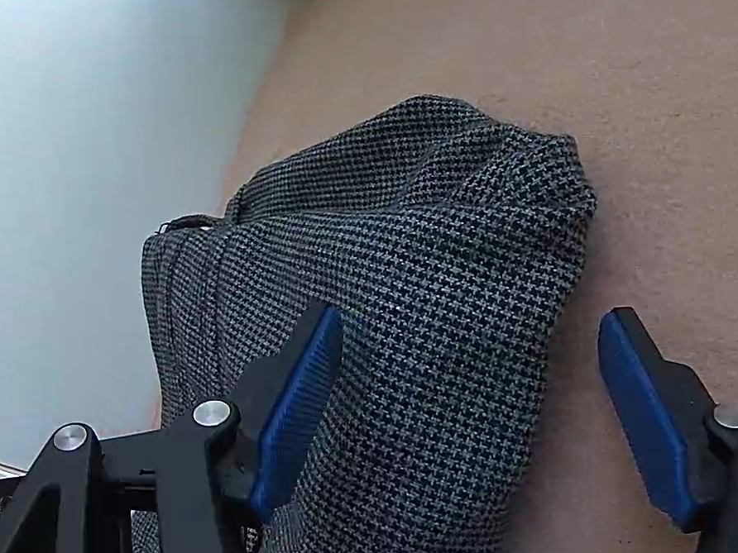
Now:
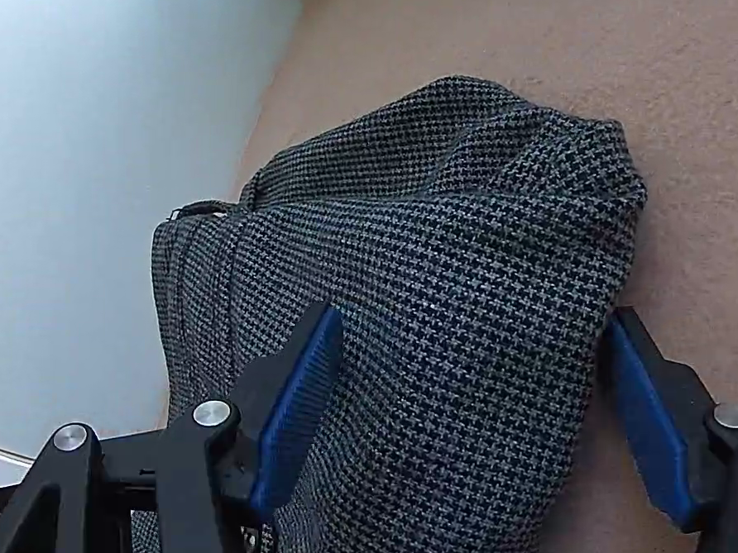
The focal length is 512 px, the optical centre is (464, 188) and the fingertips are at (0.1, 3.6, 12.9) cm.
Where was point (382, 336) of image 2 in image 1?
[355, 337]
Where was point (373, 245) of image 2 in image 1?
[346, 253]
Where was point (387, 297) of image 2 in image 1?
[358, 301]
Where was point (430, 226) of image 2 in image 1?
[396, 236]
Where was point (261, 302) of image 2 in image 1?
[246, 310]
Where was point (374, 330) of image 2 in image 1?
[347, 331]
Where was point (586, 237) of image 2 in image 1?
[537, 244]
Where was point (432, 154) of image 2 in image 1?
[403, 169]
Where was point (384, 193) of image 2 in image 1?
[359, 207]
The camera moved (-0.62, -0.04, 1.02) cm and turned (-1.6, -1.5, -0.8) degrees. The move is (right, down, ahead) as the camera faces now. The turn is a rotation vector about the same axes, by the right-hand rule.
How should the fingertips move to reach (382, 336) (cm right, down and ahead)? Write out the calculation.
Same point in image 1: (355, 337)
Lens distortion: too large to triangulate
Depth ≈ 11.2 cm
Right of the camera ≈ -1.9 cm
Down from the camera ≈ 3.4 cm
From the fingertips = (right, down, depth) - fingertips = (-1.9, 3.4, 11.2) - (0.1, 3.6, 12.9) = (-2.0, -0.2, -1.7) cm
Between the fingers? yes
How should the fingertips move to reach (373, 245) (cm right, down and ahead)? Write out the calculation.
Same point in image 1: (346, 253)
Lens distortion: too large to triangulate
Depth ≈ 12.5 cm
Right of the camera = (x - centre x) * depth / focal length = (373 - 464) * 12.5 / 512 = -2.2 cm
Down from the camera = (y - centre y) * depth / focal length = (245 - 188) * 12.5 / 512 = 1.4 cm
From the fingertips = (right, down, depth) - fingertips = (-2.2, 1.4, 12.5) - (0.1, 3.6, 12.9) = (-2.3, -2.2, -0.4) cm
Between the fingers? no
